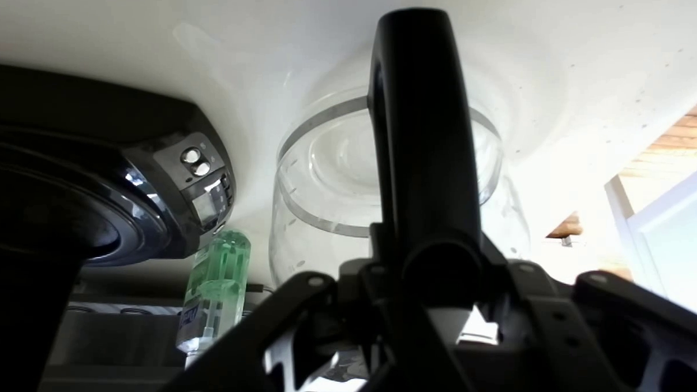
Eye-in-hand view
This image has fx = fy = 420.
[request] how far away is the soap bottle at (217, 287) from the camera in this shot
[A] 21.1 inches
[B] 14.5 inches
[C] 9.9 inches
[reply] B
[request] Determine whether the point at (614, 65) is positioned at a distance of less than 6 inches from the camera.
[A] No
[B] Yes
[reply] A
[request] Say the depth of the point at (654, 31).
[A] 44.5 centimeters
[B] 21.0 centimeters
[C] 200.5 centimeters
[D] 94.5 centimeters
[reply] B
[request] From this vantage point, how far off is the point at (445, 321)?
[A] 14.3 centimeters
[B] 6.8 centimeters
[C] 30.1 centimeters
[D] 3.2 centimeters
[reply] A
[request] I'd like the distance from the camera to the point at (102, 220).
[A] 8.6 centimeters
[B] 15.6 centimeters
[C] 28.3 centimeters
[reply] C
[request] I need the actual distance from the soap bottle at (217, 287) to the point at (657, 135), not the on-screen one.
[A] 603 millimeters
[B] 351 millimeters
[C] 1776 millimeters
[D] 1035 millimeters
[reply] B
